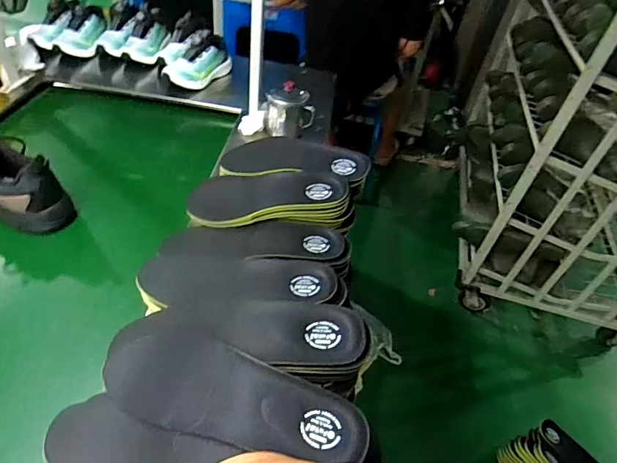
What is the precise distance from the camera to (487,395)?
59.20 inches

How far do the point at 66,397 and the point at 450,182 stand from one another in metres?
2.172

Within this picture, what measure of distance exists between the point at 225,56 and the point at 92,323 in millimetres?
842

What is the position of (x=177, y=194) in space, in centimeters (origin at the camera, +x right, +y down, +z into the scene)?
(-27.4, -7.7, 85.8)

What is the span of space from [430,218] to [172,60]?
4.064ft

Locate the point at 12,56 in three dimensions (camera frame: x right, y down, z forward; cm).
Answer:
(-78.0, -46.1, 105.6)

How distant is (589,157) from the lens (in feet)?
3.932

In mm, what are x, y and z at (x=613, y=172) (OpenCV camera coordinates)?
(821, -159, 1184)

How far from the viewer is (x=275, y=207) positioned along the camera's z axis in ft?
2.260

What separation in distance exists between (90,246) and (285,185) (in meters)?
0.382

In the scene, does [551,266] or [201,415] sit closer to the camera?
[201,415]

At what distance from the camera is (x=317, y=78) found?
4.168 feet

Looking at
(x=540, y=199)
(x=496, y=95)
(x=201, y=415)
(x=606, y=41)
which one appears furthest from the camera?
(x=496, y=95)

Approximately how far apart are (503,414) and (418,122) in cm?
156.7

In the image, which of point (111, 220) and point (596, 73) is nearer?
point (111, 220)

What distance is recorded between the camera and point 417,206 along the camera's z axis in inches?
81.79

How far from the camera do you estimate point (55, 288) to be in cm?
68.2

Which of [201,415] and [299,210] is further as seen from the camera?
[299,210]

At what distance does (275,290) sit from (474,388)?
3.993ft

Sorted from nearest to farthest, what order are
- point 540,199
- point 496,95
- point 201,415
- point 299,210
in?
point 201,415 < point 299,210 < point 540,199 < point 496,95

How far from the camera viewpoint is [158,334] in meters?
0.509

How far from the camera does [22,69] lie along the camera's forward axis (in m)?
1.098

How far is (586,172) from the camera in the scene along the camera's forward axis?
4.021 feet
